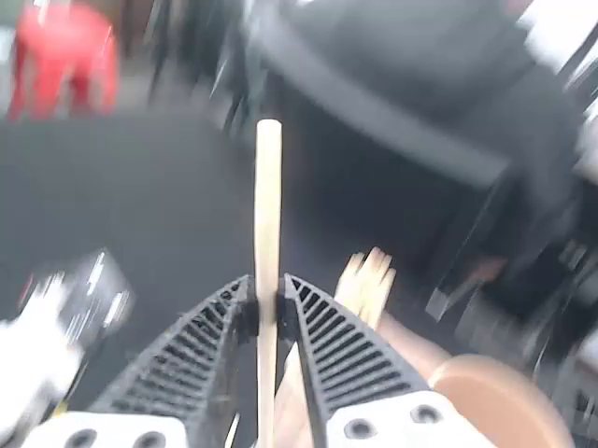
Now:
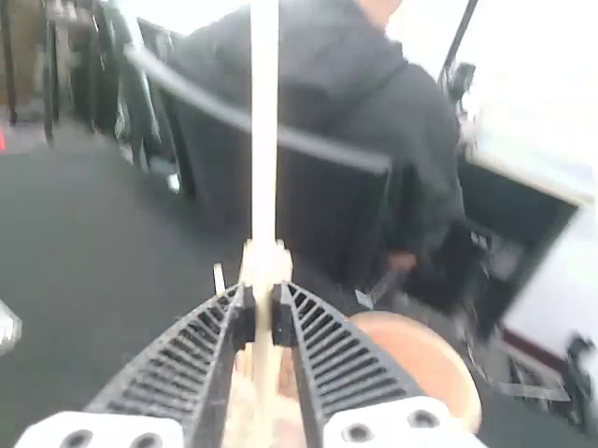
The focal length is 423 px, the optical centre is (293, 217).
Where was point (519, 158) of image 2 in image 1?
out of view
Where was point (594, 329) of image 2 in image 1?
out of view
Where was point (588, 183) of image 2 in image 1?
out of view
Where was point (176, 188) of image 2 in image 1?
hidden
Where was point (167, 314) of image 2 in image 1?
hidden
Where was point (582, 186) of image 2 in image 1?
out of view
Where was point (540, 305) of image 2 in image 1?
out of view
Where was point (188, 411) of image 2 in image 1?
on the gripper
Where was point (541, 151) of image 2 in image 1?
out of view
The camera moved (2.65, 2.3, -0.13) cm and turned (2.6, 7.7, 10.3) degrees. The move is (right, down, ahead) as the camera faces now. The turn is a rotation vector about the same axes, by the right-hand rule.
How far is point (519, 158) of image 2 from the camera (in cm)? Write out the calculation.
Match in image 1: out of view, so can't triangulate
Depth by eye ~ 125.6 cm
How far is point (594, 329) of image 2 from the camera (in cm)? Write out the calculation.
Match in image 1: out of view, so can't triangulate
Depth by eye ~ 144.2 cm
